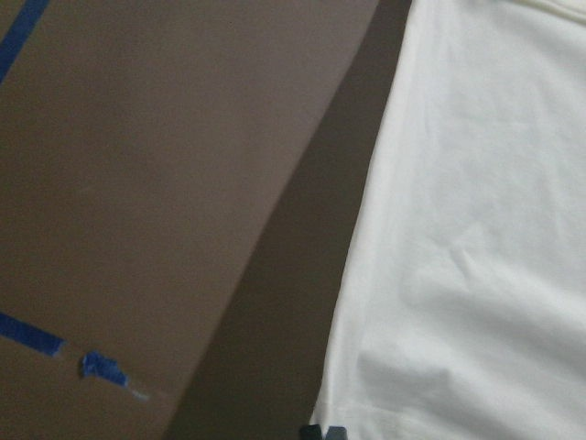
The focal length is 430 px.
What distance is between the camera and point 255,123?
0.224m

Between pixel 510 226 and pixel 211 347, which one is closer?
pixel 211 347

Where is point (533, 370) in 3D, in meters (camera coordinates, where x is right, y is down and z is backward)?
(0.132, 0.082, -0.234)

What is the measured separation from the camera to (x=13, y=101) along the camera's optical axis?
0.680 feet

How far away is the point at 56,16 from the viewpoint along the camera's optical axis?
21.4 cm

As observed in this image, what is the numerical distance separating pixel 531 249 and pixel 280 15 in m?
0.191

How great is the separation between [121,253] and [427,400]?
174 mm

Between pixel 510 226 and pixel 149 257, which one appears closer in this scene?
pixel 149 257

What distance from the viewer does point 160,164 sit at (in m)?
0.216

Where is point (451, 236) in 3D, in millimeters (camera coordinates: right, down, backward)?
(88, 8, -235)

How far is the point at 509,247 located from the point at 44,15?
27.5 centimetres

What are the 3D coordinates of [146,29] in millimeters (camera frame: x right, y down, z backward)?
(-76, -99, -219)

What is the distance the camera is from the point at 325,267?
22.4 cm

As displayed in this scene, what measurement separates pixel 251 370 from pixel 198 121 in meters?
0.130

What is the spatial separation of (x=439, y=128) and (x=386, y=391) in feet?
0.476

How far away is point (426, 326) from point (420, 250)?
41mm

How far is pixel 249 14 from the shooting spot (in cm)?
22.7

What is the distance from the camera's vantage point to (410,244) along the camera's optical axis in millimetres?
232

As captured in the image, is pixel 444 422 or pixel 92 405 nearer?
pixel 92 405

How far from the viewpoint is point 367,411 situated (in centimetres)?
22.0

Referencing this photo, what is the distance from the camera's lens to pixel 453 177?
23.8 cm
